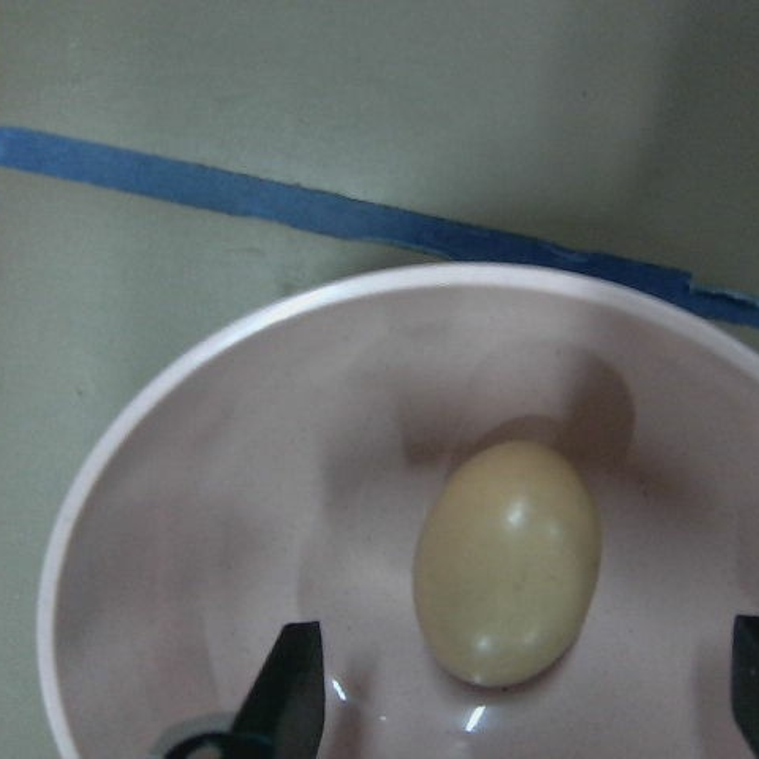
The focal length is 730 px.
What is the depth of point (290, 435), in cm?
16.9
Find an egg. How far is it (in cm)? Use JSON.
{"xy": [509, 549], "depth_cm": 15.7}
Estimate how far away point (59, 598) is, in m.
0.13
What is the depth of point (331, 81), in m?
0.17
